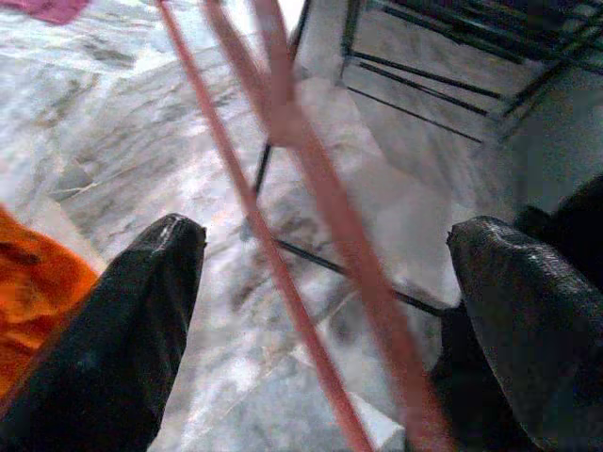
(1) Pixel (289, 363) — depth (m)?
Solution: roughly 0.767 m
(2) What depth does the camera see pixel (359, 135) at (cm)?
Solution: roughly 112.4 cm
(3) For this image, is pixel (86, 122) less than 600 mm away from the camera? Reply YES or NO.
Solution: NO
